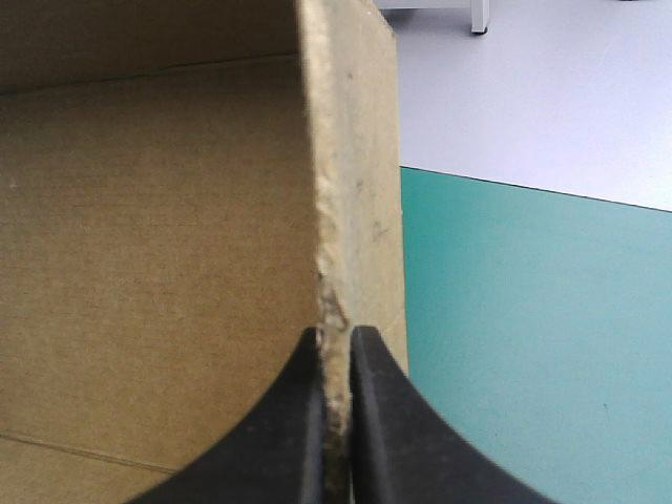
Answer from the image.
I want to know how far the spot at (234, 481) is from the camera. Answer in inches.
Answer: Estimated at 2.5 in.
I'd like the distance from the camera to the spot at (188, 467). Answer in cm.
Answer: Its depth is about 6.7 cm.
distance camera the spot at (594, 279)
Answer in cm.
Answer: About 49.6 cm.
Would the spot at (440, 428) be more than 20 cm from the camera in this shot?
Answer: Nope.
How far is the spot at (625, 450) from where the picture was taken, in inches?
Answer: It's 16.1 in away.
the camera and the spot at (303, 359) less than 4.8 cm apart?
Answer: Nope.
